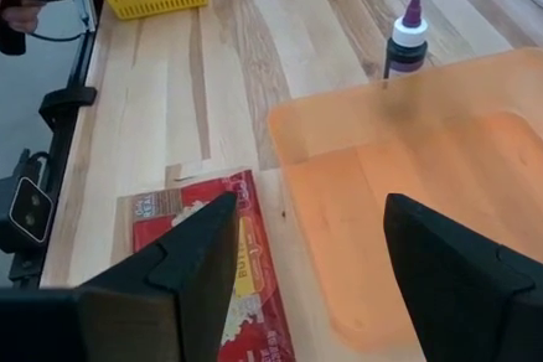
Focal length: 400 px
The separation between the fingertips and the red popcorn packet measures 7.3 inches.
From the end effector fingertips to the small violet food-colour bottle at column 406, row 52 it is 10.9 inches.
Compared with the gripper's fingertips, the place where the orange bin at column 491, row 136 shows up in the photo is higher.
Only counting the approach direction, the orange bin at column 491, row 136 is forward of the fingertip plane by 10.1 inches.
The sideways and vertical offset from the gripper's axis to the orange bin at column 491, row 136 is 7.5 inches to the right and 2.8 inches down.
